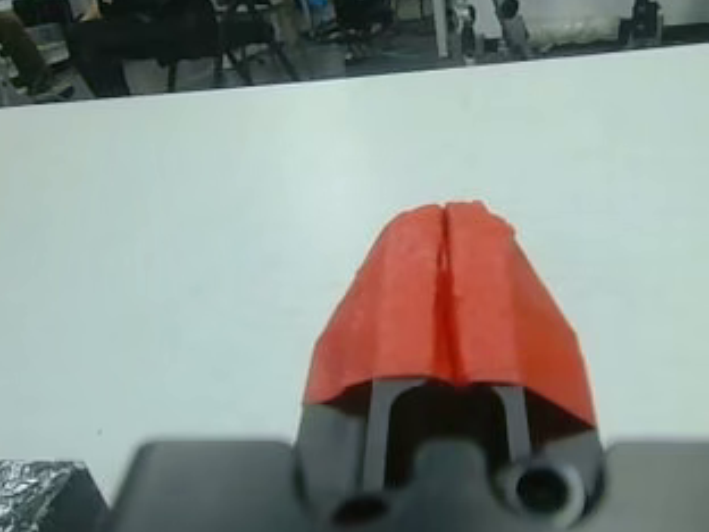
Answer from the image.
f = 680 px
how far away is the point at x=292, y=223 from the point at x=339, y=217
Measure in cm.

~2.8 centimetres

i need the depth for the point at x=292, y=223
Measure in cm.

~40.3 centimetres

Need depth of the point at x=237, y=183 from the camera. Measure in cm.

~48.6 centimetres

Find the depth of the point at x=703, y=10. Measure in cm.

~272.6 centimetres

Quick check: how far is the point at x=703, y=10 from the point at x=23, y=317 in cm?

~307.9 centimetres

